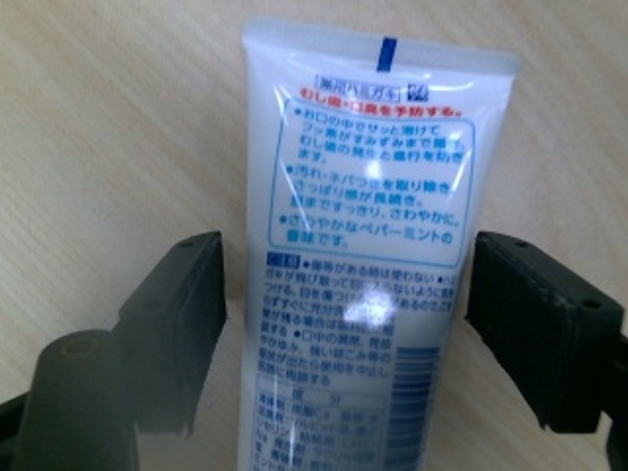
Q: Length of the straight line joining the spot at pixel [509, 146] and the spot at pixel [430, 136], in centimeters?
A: 2.9 cm.
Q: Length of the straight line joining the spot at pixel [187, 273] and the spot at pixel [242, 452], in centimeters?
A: 4.5 cm.
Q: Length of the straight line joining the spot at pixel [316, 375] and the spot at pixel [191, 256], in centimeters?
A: 3.4 cm.
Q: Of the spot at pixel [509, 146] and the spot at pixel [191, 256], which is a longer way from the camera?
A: The spot at pixel [509, 146].
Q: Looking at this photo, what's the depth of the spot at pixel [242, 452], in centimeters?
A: 9.3 cm.
